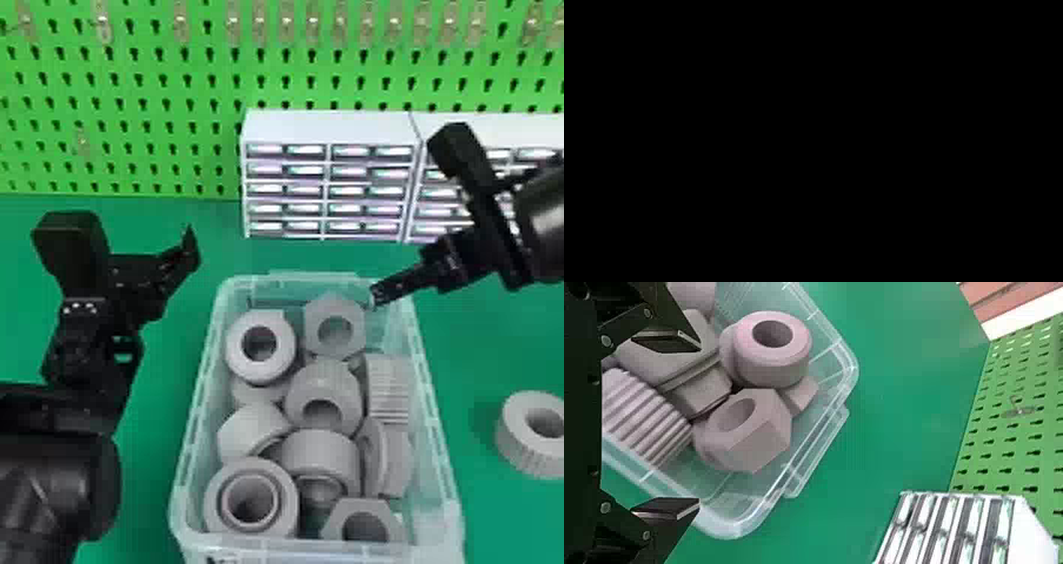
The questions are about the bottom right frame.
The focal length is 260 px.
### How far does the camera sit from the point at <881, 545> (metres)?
0.495 metres

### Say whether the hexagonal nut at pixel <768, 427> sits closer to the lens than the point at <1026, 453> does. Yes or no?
Yes

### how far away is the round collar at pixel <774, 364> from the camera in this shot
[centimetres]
29.1 centimetres

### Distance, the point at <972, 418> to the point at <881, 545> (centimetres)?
53.0 centimetres

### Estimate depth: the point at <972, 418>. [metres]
0.785 metres

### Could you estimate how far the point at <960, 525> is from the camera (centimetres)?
41.5 centimetres

